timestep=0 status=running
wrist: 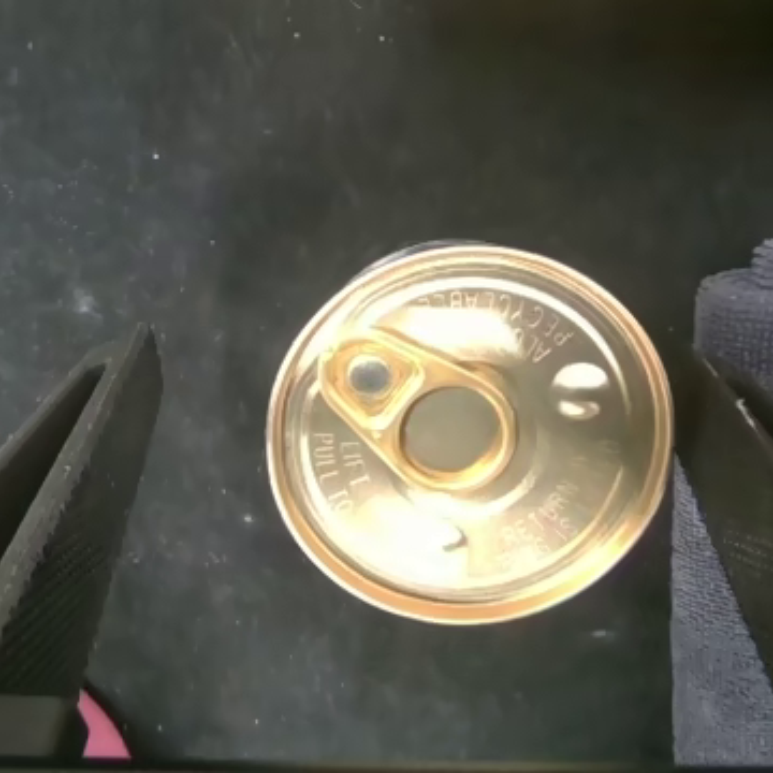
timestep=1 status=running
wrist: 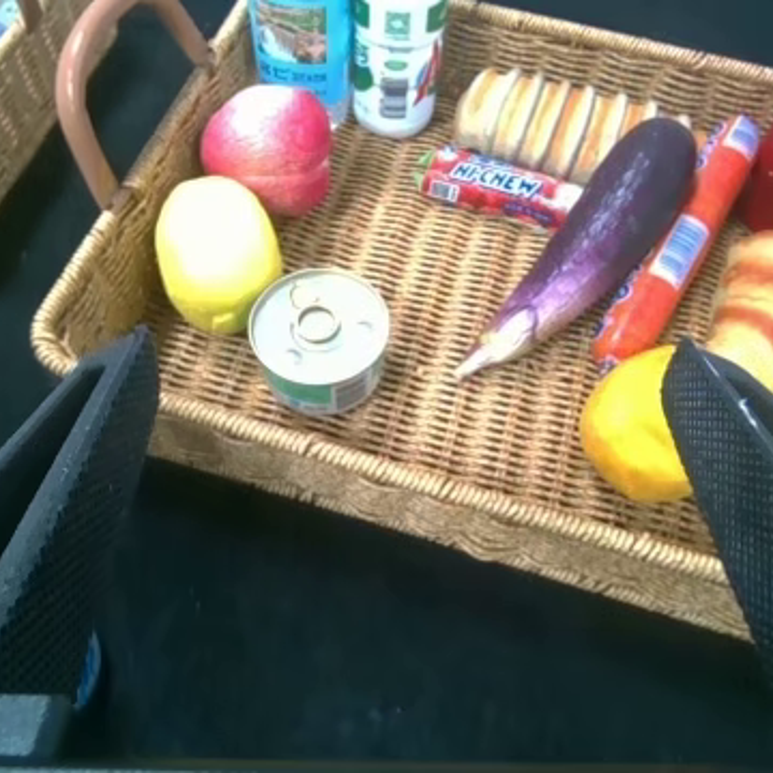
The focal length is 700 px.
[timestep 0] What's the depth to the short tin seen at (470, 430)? 11.3 cm
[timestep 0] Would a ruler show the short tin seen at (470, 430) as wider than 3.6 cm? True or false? true
